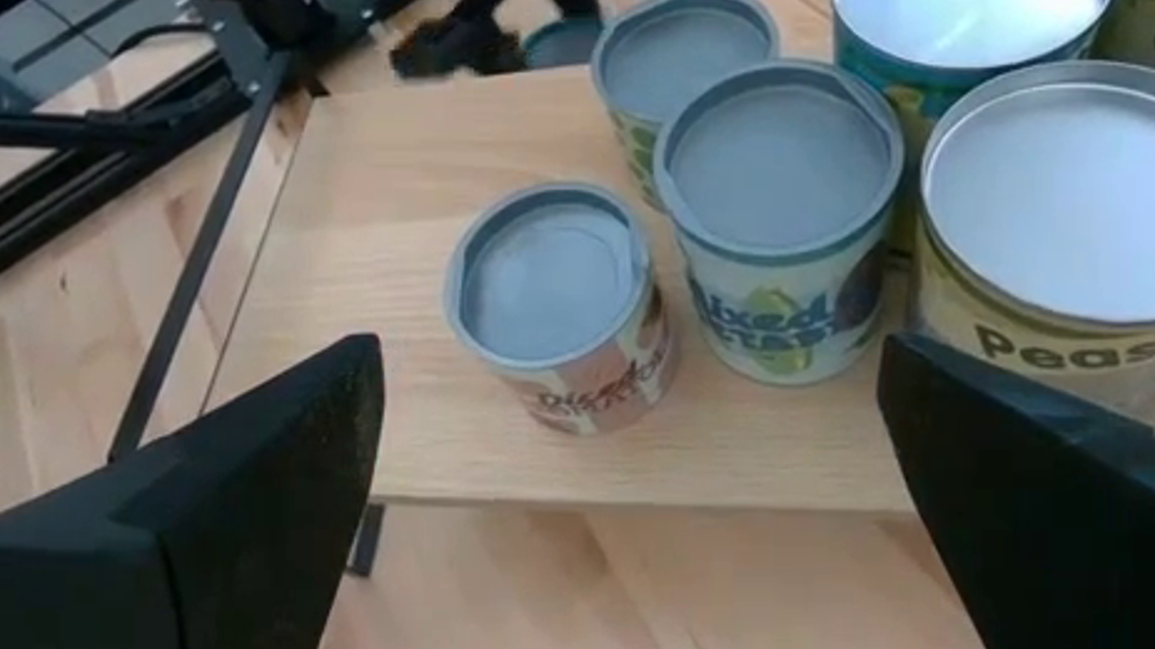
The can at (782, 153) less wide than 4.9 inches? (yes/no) yes
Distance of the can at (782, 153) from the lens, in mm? about 223 millimeters
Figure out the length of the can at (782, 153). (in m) about 0.099 meters
